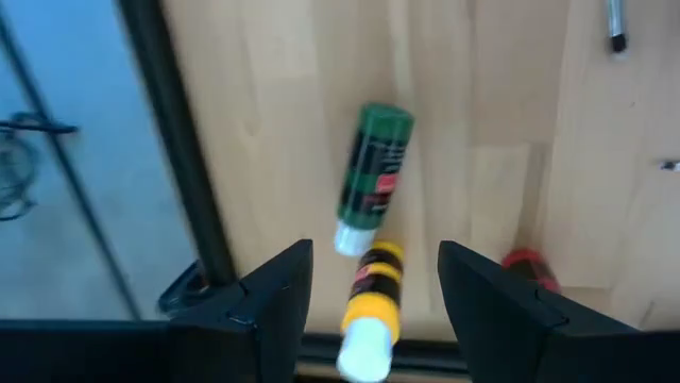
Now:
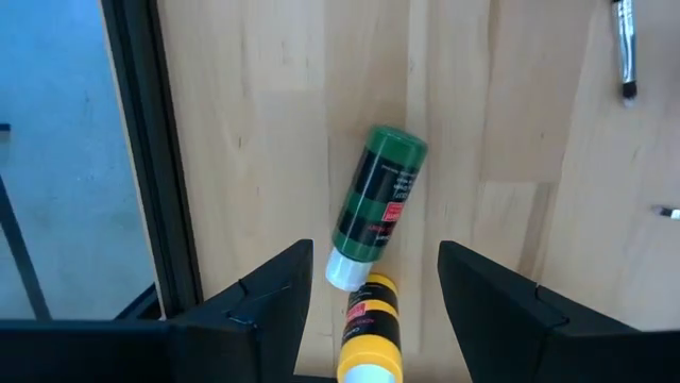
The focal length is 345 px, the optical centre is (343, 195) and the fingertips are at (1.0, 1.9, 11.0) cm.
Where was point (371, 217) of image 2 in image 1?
[367, 190]
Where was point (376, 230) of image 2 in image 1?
[374, 200]
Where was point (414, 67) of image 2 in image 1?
[399, 45]
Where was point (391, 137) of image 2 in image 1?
[377, 116]
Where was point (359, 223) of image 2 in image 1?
[358, 196]
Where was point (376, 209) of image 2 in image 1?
[372, 182]
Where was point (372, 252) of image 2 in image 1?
[373, 221]
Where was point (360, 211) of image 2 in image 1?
[358, 185]
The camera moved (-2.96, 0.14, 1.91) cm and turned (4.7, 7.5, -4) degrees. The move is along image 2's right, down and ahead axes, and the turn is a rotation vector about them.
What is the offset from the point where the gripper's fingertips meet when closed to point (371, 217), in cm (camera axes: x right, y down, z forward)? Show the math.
In image 1: (367, 190)
Lens distortion: small
With the camera's turn undone = (367, 190) rotated by (-4.7, -7.5, 4) degrees = (321, 218)
Disparity in x = 321 - 371 = -50 px
Pixels from centre = 321 - 343 = -22 px
Depth = (focal length * move right - pixels from centre * move ahead) / disparity = (345 * (-2.96) - (-22) * 1.91) / (-50) = (-1021.2 - (-42.02)) / (-50) = -979.18 / (-50) = 19.6 cm
Right of the camera = (x - centre x) * depth / focal length = (371 - 343) * 19.6 / 345 = 1.6 cm
Down from the camera = (y - centre y) * depth / focal length = (217 - 195) * 19.6 / 345 = 1.2 cm
Offset = (right, down, depth) - fingertips = (1.6, 1.2, 19.6) - (1.0, 1.9, 11.0) = (0.6, -0.7, 8.6) cm
If I closed now, would that point be between the fingertips? no
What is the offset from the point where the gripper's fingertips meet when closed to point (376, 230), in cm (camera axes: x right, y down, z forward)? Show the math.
In image 1: (374, 200)
Lens distortion: small
With the camera's turn undone = (374, 200) rotated by (-4.7, -7.5, 4) degrees = (327, 229)
Disparity in x = 327 - 376 = -49 px
Pixels from centre = 327 - 343 = -16 px
Depth = (focal length * move right - pixels from centre * move ahead) / disparity = (345 * (-2.96) - (-16) * 1.91) / (-49) = (-1021.2 - (-30.56)) / (-49) = -990.64 / (-49) = 20.2 cm
Right of the camera = (x - centre x) * depth / focal length = (376 - 343) * 20.2 / 345 = 1.9 cm
Down from the camera = (y - centre y) * depth / focal length = (230 - 195) * 20.2 / 345 = 2.0 cm
Offset = (right, down, depth) - fingertips = (1.9, 2.0, 20.2) - (1.0, 1.9, 11.0) = (0.9, 0.1, 9.2) cm
If I closed now, would that point be between the fingertips? no
